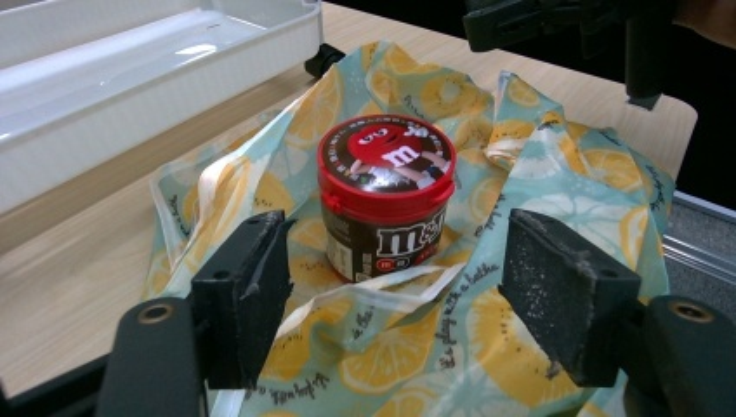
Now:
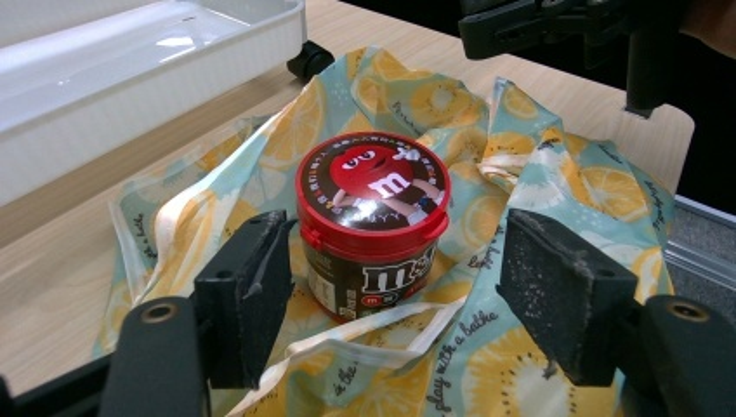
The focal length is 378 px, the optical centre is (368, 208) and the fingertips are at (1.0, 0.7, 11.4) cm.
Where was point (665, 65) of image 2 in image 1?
[662, 54]
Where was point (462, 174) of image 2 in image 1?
[469, 159]
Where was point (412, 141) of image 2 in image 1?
[421, 121]
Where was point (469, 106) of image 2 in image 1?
[476, 99]
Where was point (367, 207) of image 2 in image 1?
[381, 174]
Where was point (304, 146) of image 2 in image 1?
[324, 128]
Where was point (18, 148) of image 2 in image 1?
[57, 140]
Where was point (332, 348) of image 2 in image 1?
[350, 294]
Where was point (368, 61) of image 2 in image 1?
[381, 55]
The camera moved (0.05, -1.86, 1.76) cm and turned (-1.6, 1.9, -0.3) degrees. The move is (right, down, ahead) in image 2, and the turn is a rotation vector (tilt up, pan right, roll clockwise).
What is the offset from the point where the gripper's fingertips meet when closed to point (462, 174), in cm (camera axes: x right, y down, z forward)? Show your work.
Match in image 1: (469, 159)
Lens distortion: small
Without the rotation = (469, 159) rotated by (1.6, -1.9, 0.3) degrees = (456, 149)
Parallax in y = 149 - 174 = -25 px
Pixels from centre = 149 - 208 = -59 px
Depth = (focal length · move down - pixels from centre · move ahead) / parallax = (378 · (-1.86) - (-59) · 1.76) / (-25) = (-703.08 - (-103.84)) / (-25) = -599.24 / (-25) = 24.0 cm
Right of the camera = (x - centre x) · depth / focal length = (462 - 368) · 24.0 / 378 = 6.0 cm
Down from the camera = (y - centre y) · depth / focal length = (174 - 208) · 24.0 / 378 = -2.2 cm
From the fingertips = (right, down, depth) - fingertips = (6.0, -2.2, 24.0) - (1.0, 0.7, 11.4) = (5.0, -2.9, 12.6) cm
Would closing now pinch that exact spot? no
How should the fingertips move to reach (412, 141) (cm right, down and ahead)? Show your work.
Match in image 1: (421, 121)
Lens distortion: small
Without the rotation = (421, 121) rotated by (1.6, -1.9, 0.3) degrees = (409, 110)
Parallax in y = 110 - 141 = -31 px
Pixels from centre = 110 - 208 = -98 px
Depth = (focal length · move down - pixels from centre · move ahead) / parallax = (378 · (-1.86) - (-98) · 1.76) / (-31) = (-703.08 - (-172.48)) / (-31) = -530.6 / (-31) = 17.1 cm
Right of the camera = (x - centre x) · depth / focal length = (412 - 368) · 17.1 / 378 = 2.0 cm
Down from the camera = (y - centre y) · depth / focal length = (141 - 208) · 17.1 / 378 = -3.0 cm
From the fingertips = (right, down, depth) - fingertips = (2.0, -3.0, 17.1) - (1.0, 0.7, 11.4) = (1.0, -3.7, 5.7) cm
Would closing now pinch that exact spot? no
